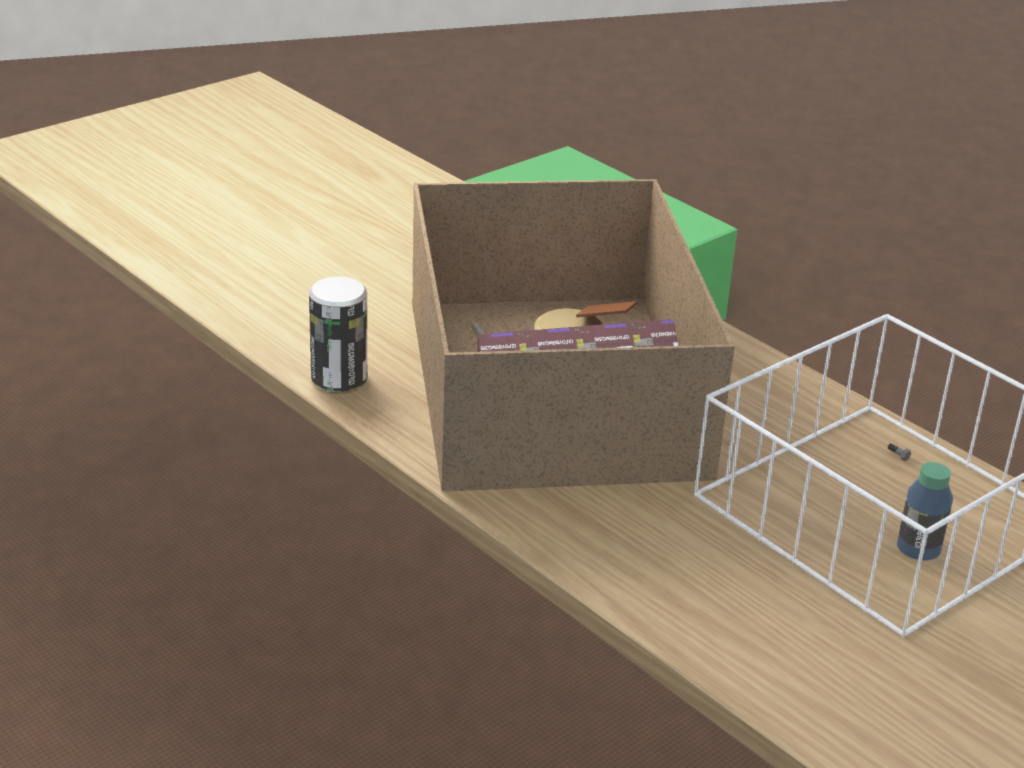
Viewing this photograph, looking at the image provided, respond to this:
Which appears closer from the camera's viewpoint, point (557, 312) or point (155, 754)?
point (557, 312)

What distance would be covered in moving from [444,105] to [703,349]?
10.228ft

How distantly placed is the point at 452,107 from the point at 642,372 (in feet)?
10.162

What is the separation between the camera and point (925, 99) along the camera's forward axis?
192.32 inches

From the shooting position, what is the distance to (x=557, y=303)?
2.092 meters

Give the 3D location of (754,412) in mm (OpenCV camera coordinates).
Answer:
(281, 33, 1902)

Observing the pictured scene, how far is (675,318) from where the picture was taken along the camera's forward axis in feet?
6.335

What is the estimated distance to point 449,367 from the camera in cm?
166.2

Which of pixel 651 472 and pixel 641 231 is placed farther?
pixel 641 231

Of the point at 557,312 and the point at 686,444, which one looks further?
the point at 557,312

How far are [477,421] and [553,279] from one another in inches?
16.69

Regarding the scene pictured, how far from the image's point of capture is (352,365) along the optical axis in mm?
1878

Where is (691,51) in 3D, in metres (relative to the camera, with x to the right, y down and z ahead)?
(0.562, -1.040, 5.137)

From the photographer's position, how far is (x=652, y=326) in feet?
5.942

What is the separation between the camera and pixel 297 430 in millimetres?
3266

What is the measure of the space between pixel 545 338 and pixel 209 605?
1.227m

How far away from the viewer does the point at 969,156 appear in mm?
4545

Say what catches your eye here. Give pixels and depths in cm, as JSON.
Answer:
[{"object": "bottle", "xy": [926, 511], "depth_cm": 164.8}, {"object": "can", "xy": [338, 334], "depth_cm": 185.0}]
